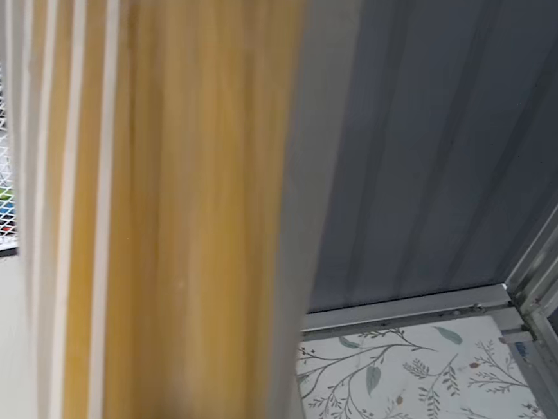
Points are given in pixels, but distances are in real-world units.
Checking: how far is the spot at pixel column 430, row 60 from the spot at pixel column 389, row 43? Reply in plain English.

36 mm or so.

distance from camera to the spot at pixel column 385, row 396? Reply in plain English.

I'd say 502 mm.

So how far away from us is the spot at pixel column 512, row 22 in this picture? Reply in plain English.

Roughly 352 mm from the viewpoint.

